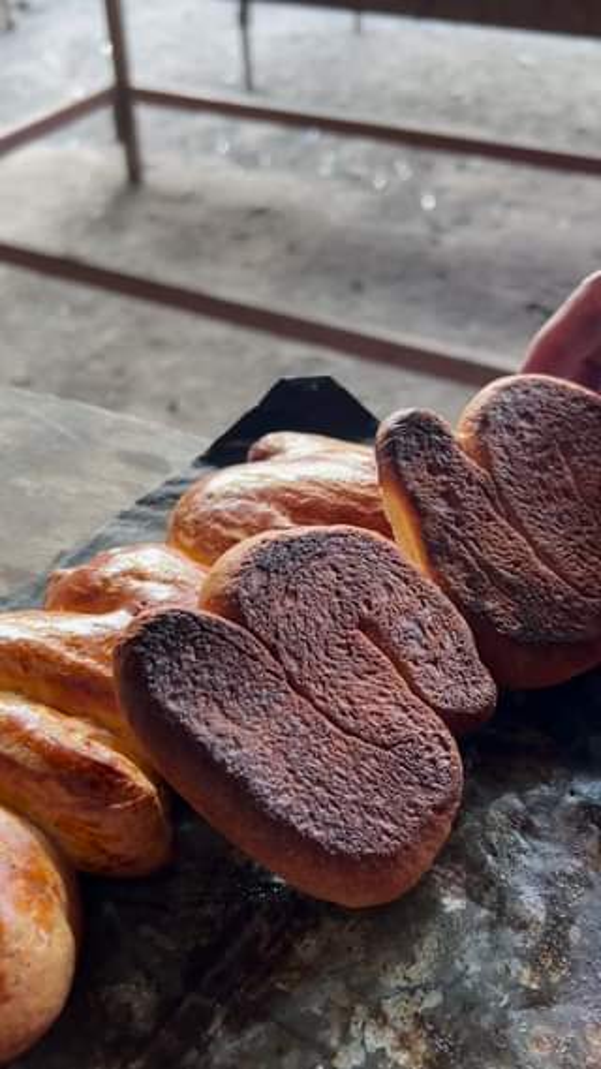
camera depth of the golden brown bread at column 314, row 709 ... 25.3 inches
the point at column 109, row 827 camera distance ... 24.5 inches
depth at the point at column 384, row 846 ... 24.5 inches
